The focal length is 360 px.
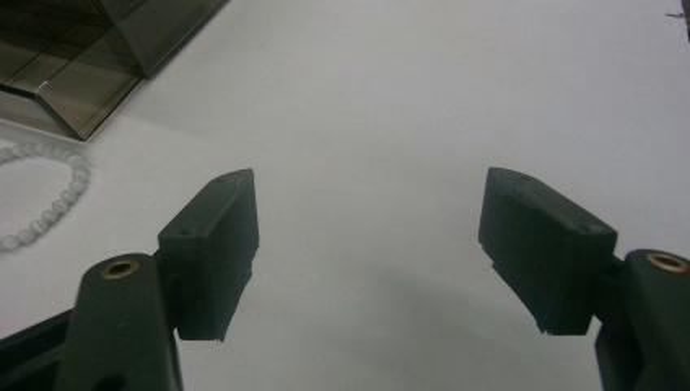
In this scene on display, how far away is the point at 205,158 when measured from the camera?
174 mm

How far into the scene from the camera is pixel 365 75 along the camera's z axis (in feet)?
0.665

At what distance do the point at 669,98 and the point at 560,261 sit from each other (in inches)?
7.30

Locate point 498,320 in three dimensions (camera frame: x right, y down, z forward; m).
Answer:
(0.057, 0.046, 0.130)

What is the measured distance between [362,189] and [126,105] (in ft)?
0.468

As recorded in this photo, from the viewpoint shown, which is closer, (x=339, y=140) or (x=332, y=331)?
(x=332, y=331)

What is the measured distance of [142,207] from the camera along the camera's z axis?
16.0 cm

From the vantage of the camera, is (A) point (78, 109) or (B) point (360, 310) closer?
(B) point (360, 310)

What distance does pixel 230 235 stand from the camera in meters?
0.079

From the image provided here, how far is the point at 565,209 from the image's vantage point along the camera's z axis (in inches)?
2.98

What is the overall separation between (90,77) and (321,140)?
0.121 meters

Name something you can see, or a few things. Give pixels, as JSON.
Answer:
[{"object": "bracelet", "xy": [51, 199]}]

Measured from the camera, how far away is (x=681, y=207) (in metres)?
0.153

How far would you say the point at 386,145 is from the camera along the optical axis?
0.175 metres

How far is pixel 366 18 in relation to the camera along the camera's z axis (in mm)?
233

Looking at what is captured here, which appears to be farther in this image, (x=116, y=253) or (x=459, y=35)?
(x=459, y=35)

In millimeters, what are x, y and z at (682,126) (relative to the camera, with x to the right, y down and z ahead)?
(170, -35, 177)

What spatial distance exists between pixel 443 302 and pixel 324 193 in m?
0.068
